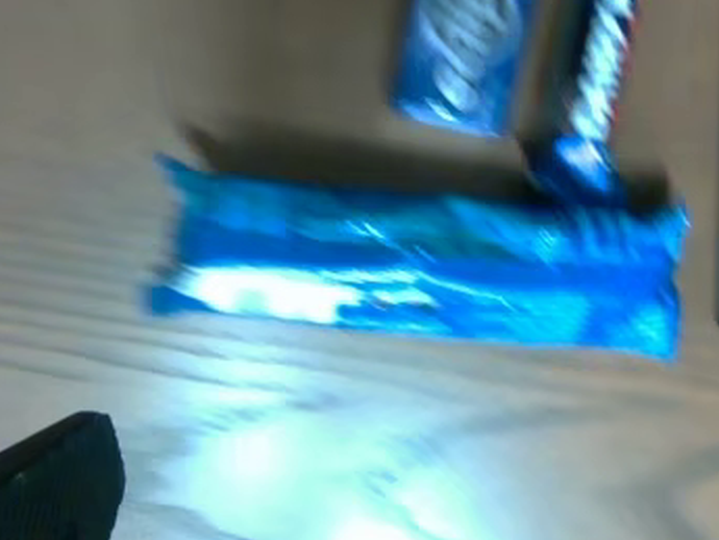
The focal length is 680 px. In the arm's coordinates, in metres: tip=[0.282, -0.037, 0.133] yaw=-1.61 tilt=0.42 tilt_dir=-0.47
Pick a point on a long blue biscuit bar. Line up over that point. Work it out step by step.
Long blue biscuit bar: pixel (440, 265)
Going straight down, the gripper lands at: (353, 295)
Offset right in the image ≈ 0.026 m
Offset up in the image ≈ 0.009 m
Image right, in the arm's axes = (cos(yaw), sin(yaw)) = (cos(-1.61), sin(-1.61)) = (-0.039, -0.999)
Image up, in the arm's axes = (-sin(yaw), cos(yaw)) = (0.999, -0.039)
Move = offset right * image right + offset up * image up = 0.026 * (-0.039, -0.999) + 0.009 * (0.999, -0.039) = (0.008, -0.026) m
Goal = tip + move = (0.282, -0.037) + (0.008, -0.026) = (0.290, -0.063) m
Distance to move = sqrt(0.008^2 + (-0.026)^2) = 0.027 m
Lined up already (within 0.02 m)? 0.027 >= 0.02, so no
